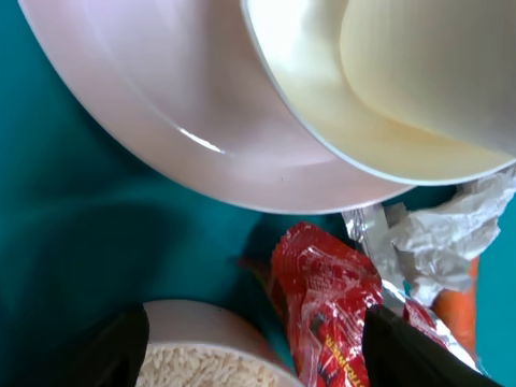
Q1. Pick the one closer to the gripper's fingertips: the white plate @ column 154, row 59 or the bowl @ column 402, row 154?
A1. The bowl

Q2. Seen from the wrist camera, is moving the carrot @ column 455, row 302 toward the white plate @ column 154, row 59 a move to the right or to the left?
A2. Left

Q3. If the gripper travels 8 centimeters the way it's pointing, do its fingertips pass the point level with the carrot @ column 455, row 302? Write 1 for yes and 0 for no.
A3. 1

